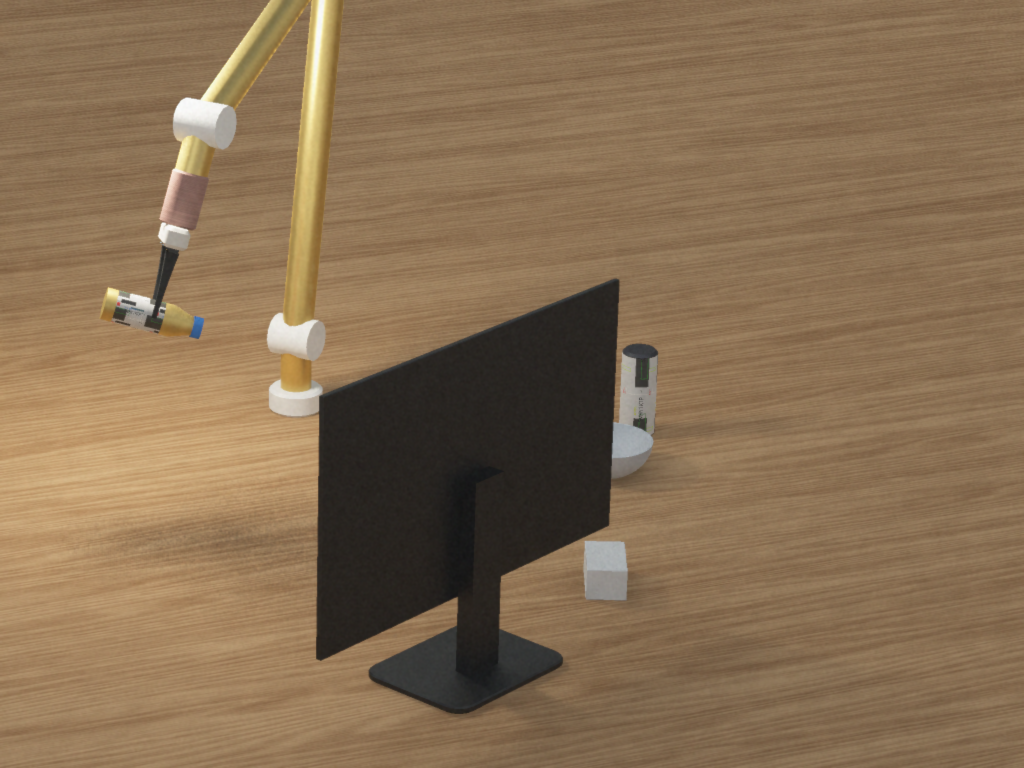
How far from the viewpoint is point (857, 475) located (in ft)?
18.614

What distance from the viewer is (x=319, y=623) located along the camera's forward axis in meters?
4.775

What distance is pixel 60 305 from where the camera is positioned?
6218 millimetres

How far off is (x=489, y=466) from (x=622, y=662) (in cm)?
33.4

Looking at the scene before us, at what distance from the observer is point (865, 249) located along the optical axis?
6.576 metres

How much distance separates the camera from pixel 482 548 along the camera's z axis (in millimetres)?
4945

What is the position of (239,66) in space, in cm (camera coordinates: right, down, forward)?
(-37.9, -44.1, 542.3)

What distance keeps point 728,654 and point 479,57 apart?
2.635 m

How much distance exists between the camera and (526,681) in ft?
16.411

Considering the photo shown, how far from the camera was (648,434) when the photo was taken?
18.588 ft

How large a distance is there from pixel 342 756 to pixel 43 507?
0.859m

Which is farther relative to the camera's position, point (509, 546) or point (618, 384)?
point (618, 384)

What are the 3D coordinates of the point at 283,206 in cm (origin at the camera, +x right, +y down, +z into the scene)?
(-39.2, -30.4, 669.0)

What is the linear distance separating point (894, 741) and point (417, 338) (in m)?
1.485

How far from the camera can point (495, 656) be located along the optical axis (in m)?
5.030

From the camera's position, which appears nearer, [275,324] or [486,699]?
[486,699]

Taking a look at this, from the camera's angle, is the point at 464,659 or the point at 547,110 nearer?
the point at 464,659
